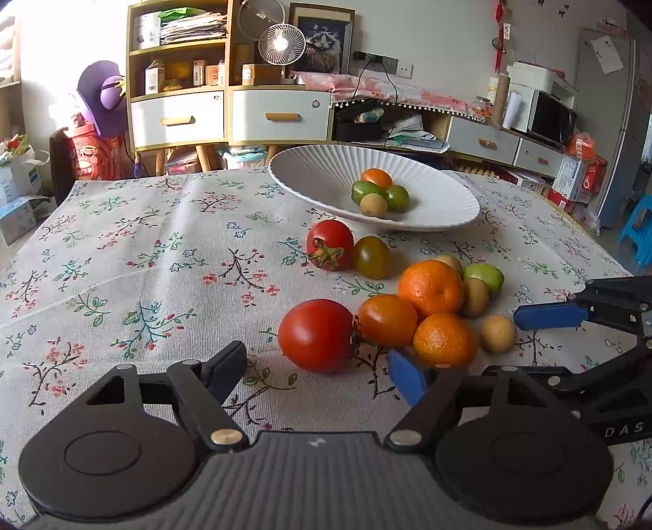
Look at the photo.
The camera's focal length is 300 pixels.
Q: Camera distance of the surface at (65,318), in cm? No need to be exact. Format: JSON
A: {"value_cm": 15}
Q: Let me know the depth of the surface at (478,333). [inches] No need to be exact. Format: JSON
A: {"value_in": 7}
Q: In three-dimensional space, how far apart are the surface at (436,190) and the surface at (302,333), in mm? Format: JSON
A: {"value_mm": 249}
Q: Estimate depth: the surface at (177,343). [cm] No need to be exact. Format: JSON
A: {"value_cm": 16}
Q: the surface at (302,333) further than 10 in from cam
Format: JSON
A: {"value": false}
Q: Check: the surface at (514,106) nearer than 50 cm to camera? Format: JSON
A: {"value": false}
